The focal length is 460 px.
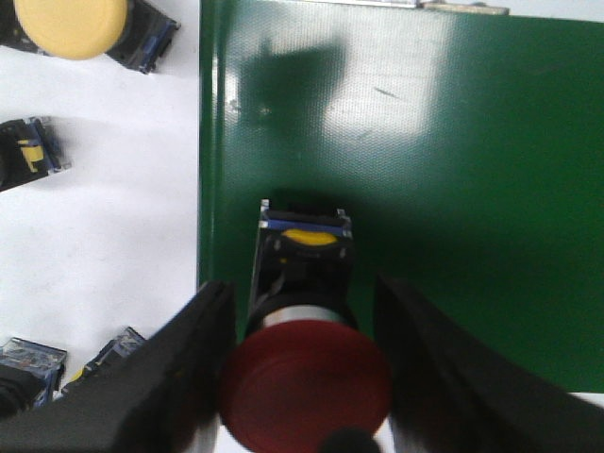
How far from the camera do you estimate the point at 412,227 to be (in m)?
0.183

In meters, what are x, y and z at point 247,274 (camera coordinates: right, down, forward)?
(-0.022, 0.028, 0.187)

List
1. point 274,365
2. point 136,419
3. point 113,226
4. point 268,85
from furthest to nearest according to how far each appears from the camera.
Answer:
point 113,226
point 268,85
point 274,365
point 136,419

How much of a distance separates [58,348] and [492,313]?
9.38 inches

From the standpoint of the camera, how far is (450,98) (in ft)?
0.562

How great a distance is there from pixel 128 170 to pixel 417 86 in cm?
15.8

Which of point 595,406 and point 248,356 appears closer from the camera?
point 595,406

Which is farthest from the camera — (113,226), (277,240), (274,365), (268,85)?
(113,226)

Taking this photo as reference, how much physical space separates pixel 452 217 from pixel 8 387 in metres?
0.232

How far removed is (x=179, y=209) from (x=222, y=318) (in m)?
0.151

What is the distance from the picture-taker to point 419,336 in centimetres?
9.4

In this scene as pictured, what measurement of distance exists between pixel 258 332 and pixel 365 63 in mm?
109

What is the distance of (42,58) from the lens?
23.6 cm

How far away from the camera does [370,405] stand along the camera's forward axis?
0.100 m

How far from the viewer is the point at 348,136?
6.88 inches

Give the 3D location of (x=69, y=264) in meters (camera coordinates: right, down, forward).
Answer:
(-0.131, 0.033, 0.261)

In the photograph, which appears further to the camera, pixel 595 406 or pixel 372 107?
pixel 372 107

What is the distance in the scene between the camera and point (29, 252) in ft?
0.851

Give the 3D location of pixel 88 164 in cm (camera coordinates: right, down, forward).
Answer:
(-11.4, -2.2, 24.8)

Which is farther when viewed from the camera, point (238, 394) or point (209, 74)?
point (209, 74)

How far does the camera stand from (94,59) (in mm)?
236

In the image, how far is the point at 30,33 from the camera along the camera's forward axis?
16.3 cm

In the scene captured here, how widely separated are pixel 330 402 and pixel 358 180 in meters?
0.096
